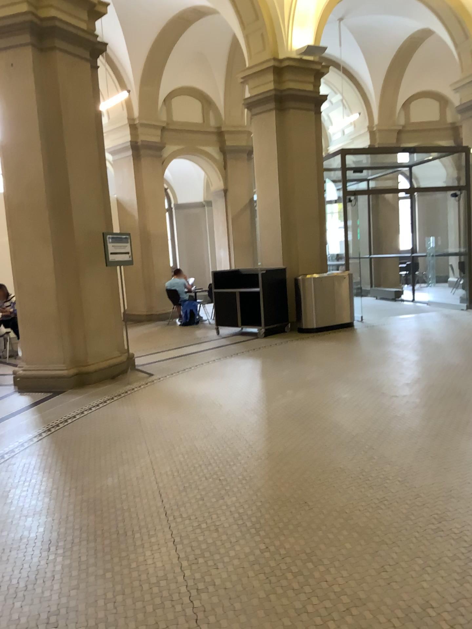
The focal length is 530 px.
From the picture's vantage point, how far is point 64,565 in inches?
101

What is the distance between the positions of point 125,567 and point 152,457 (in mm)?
1358

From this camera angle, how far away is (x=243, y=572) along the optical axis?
2.40 m

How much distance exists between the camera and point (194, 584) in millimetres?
2334

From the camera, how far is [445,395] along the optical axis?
4691 millimetres

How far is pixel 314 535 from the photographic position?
2656 millimetres

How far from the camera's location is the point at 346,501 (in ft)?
9.81

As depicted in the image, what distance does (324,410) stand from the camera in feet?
15.1

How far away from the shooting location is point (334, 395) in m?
4.98

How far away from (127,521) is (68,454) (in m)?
1.25

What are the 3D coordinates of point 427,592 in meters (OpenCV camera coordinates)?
(0.79, 1.16, 2.18)

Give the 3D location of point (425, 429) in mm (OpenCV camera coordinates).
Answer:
(1423, 887, 3967)

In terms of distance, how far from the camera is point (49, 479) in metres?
3.57

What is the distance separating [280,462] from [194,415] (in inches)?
53.2

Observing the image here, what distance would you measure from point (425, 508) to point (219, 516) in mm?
1128

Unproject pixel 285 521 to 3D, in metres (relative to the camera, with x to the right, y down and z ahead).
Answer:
(0.26, 1.12, 2.82)
